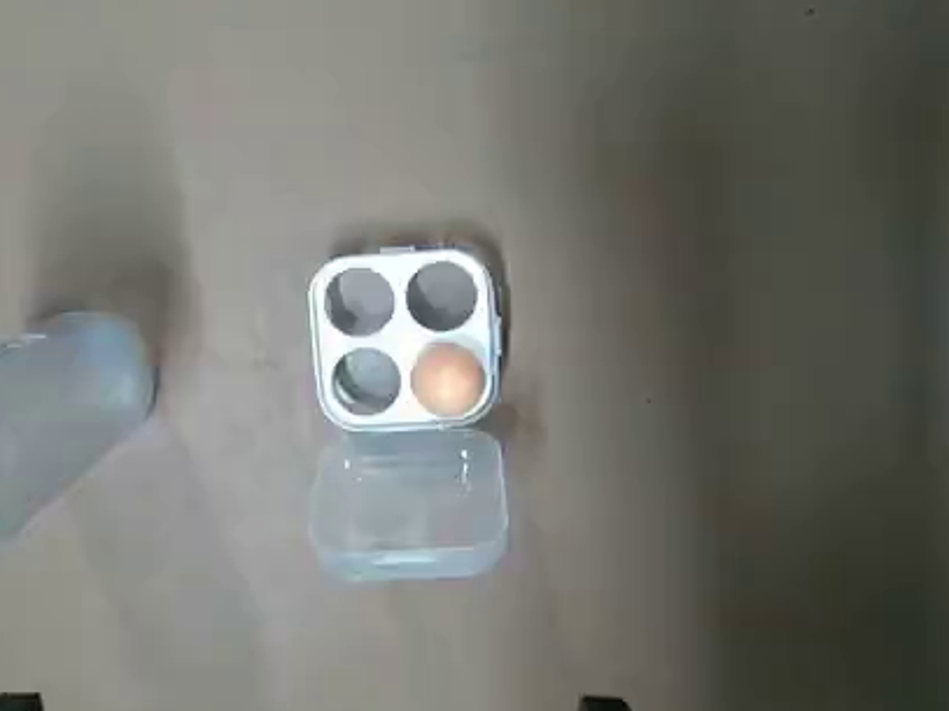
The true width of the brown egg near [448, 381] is 4 centimetres.
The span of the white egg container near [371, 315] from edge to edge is 11 centimetres.
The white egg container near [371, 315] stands 3 centimetres high.
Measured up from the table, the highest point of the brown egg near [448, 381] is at 4 centimetres.
